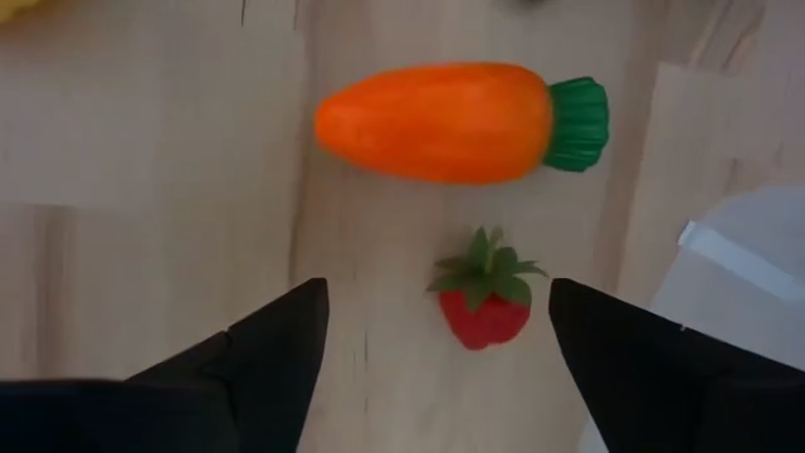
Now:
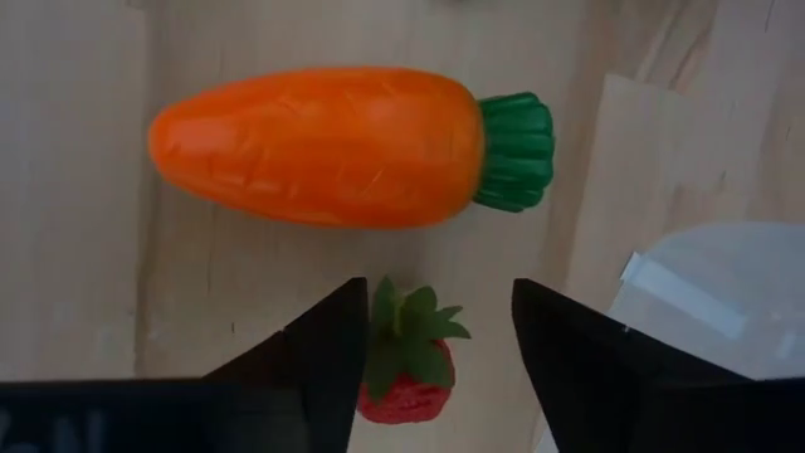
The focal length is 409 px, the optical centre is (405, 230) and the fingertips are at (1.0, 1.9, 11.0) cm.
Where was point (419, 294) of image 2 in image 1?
[505, 250]
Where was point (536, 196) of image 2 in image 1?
[594, 156]
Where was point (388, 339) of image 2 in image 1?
[479, 274]
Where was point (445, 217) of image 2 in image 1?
[521, 175]
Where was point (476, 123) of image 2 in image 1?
[547, 102]
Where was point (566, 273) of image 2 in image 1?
[626, 232]
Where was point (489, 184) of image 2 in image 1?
[556, 147]
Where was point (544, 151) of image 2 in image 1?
[599, 120]
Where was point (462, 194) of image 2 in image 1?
[534, 156]
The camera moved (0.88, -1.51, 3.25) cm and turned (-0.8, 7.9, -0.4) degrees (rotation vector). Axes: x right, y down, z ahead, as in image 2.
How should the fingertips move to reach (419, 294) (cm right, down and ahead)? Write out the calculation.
Same point in image 1: (505, 250)
Lens distortion: small
Corrected for the turn = (505, 250) rotated by (0.8, -7.9, 0.4) degrees = (447, 244)
Disparity in y = 244 - 294 = -50 px
Pixels from centre = 244 - 230 = 14 px
Depth = (focal length * move down - pixels from centre * move ahead) / disparity = (409 * (-1.51) - 14 * 3.25) / (-50) = (-617.59 - 45.5) / (-50) = -663.09 / (-50) = 13.3 cm
Right of the camera = (x - centre x) * depth / focal length = (419 - 405) * 13.3 / 409 = 0.5 cm
Down from the camera = (y - centre y) * depth / focal length = (294 - 230) * 13.3 / 409 = 2.1 cm
From the fingertips = (right, down, depth) - fingertips = (0.5, 2.1, 13.3) - (1.0, 1.9, 11.0) = (-0.5, 0.2, 2.3) cm
If I closed now, would that point be between the fingertips? no
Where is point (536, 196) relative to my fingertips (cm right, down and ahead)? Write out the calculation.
Same point in image 1: (594, 156)
Lens distortion: small
Corrected for the turn = (594, 156) rotated by (0.8, -7.9, 0.4) degrees = (530, 155)
Disparity in y = 155 - 196 = -41 px
Pixels from centre = 155 - 230 = -75 px
Depth = (focal length * move down - pixels from centre * move ahead) / disparity = (409 * (-1.51) - (-75) * 3.25) / (-41) = (-617.59 - (-243.75)) / (-41) = -373.84 / (-41) = 9.1 cm
Right of the camera = (x - centre x) * depth / focal length = (536 - 405) * 9.1 / 409 = 2.9 cm
Down from the camera = (y - centre y) * depth / focal length = (196 - 230) * 9.1 / 409 = -0.8 cm
From the fingertips = (right, down, depth) - fingertips = (2.9, -0.8, 9.1) - (1.0, 1.9, 11.0) = (1.9, -2.7, -1.9) cm
If I closed now, would that point be between the fingertips? no
